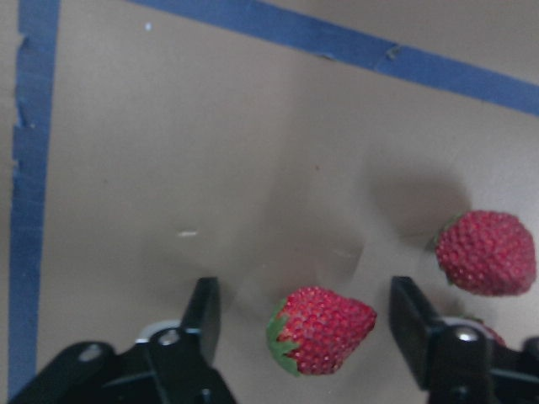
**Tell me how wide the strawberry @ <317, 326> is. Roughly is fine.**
roughly 3 cm

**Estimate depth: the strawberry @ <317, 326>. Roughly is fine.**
roughly 14 cm

